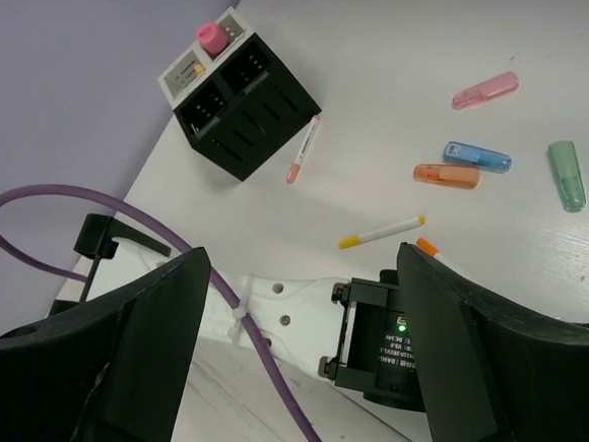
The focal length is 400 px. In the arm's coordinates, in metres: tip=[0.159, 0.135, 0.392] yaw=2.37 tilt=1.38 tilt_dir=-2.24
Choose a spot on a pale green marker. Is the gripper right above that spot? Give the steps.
Pale green marker: at (562, 152)
Spot straight below the gripper: (470, 356)
Gap right in the picture ≈ 0.144 m
Gap up in the picture ≈ 0.213 m
Picture right, in the arm's axes = (cos(yaw), sin(yaw)) = (cos(2.37), sin(2.37)) = (-0.717, 0.697)
Picture up, in the arm's axes = (-sin(yaw), cos(yaw)) = (-0.697, -0.717)
Move = gap right × picture right + gap up × picture up = 0.144 × (-0.717, 0.697) + 0.213 × (-0.697, -0.717) = (-0.252, -0.052) m
Goal = tip + move = (0.159, 0.135) + (-0.252, -0.052) = (-0.093, 0.083) m
Distance to move = √((-0.252)² + (-0.052)²) = 0.257 m
Lined up (within 0.02 m)? 0.257 ≥ 0.02, so no
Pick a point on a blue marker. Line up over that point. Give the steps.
Blue marker: at (458, 152)
Spot straight below the gripper: (470, 356)
Gap right in the picture ≈ 0.031 m (as if seen from straight overhead; perspective puts the point's pixel left of the landing spot)
Gap up in the picture ≈ 0.246 m
Picture right, in the arm's axes = (cos(yaw), sin(yaw)) = (cos(2.37), sin(2.37)) = (-0.717, 0.697)
Picture up, in the arm's axes = (-sin(yaw), cos(yaw)) = (-0.697, -0.717)
Move = gap right × picture right + gap up × picture up = 0.031 × (-0.717, 0.697) + 0.246 × (-0.697, -0.717) = (-0.194, -0.155) m
Goal = tip + move = (0.159, 0.135) + (-0.194, -0.155) = (-0.035, -0.020) m
Distance to move = √((-0.194)² + (-0.155)²) = 0.248 m
Lined up before moving (within 0.02 m)? 0.248 ≥ 0.02, so no
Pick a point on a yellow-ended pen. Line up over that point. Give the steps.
Yellow-ended pen: at (414, 223)
Spot straight below the gripper: (470, 356)
Gap right in the picture ≈ -0.040 m
Gap up in the picture ≈ 0.165 m
Picture right, in the arm's axes = (cos(yaw), sin(yaw)) = (cos(2.37), sin(2.37)) = (-0.717, 0.697)
Picture up, in the arm's axes = (-sin(yaw), cos(yaw)) = (-0.697, -0.717)
Move = gap right × picture right + gap up × picture up = -0.040 × (-0.717, 0.697) + 0.165 × (-0.697, -0.717) = (-0.086, -0.146) m
Goal = tip + move = (0.159, 0.135) + (-0.086, -0.146) = (0.073, -0.011) m
Distance to move = √((-0.086)² + (-0.146)²) = 0.169 m
Lined up before moving (within 0.02 m)? 0.169 ≥ 0.02, so no
